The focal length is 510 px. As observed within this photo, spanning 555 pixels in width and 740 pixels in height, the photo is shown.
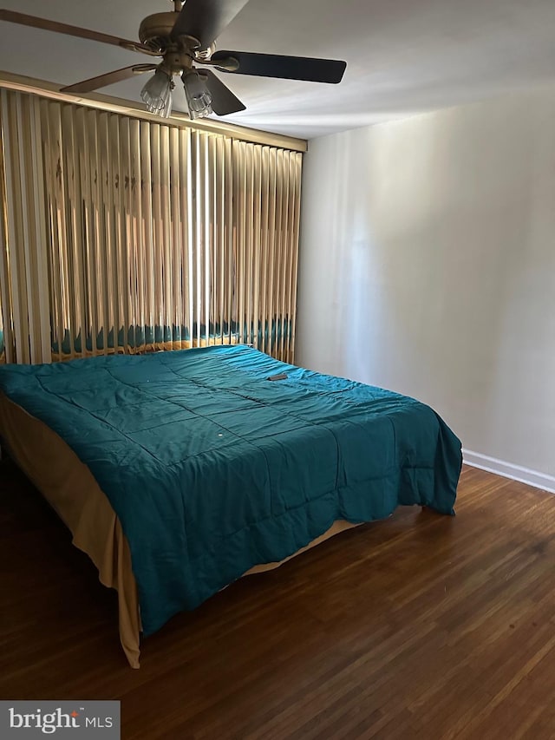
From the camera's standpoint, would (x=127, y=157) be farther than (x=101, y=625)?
Yes

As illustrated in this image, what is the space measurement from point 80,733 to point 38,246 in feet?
9.26

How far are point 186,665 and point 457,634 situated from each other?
1.05 meters

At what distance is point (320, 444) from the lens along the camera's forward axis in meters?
2.35

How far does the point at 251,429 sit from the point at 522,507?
180 centimetres

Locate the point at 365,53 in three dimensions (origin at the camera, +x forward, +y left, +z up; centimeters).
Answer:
(256, -44, 157)

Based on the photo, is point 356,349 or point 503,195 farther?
point 356,349

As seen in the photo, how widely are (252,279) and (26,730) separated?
141 inches

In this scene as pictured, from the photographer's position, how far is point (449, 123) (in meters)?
3.56

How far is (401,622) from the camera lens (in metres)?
2.08

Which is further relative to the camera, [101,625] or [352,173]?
[352,173]

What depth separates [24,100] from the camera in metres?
3.21

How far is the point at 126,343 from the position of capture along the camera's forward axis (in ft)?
12.7

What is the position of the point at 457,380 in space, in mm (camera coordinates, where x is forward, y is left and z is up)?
(3738, -1307, -76)

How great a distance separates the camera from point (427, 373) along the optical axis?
3918 mm

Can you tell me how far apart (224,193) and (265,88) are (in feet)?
3.79

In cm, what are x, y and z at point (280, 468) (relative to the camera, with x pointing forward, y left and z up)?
(220, -1, -42)

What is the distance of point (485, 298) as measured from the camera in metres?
3.51

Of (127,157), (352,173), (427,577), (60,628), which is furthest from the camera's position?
(352,173)

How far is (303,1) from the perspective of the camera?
206 cm

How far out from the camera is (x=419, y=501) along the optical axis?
9.26 feet

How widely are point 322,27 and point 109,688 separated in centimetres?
276

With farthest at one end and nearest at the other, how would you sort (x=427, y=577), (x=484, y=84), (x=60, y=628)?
(x=484, y=84) → (x=427, y=577) → (x=60, y=628)
